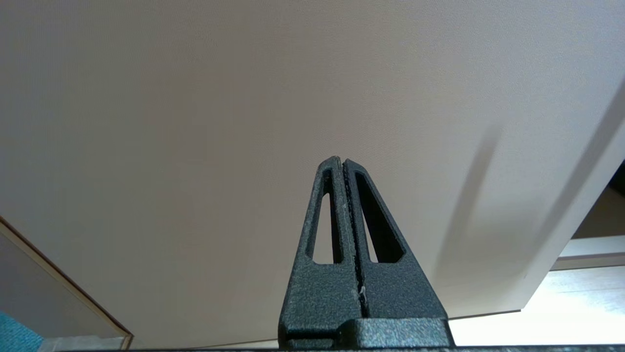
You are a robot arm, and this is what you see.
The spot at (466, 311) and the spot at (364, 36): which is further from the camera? the spot at (466, 311)
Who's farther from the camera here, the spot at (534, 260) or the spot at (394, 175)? the spot at (534, 260)
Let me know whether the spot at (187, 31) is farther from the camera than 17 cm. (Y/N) Y
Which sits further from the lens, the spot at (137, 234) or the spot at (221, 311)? the spot at (221, 311)
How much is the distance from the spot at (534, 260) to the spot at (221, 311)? 66.3 cm
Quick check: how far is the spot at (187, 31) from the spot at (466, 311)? 80.4 cm
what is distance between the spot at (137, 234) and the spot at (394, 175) 43.1 cm
